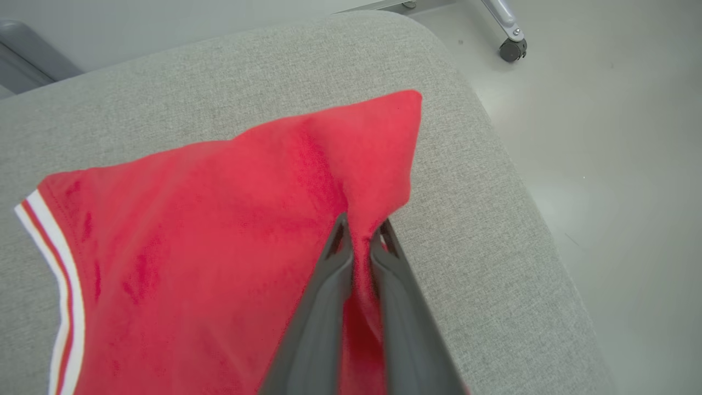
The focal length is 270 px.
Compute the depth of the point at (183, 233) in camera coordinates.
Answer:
approximately 15.1 centimeters
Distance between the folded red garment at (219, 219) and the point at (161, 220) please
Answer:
approximately 3.1 centimeters
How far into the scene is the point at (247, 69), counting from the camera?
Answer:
approximately 18.3 centimeters
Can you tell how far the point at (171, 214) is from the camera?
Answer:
approximately 14.8 centimeters
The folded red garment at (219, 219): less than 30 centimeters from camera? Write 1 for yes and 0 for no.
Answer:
1
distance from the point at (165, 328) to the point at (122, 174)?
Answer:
approximately 9.4 centimeters
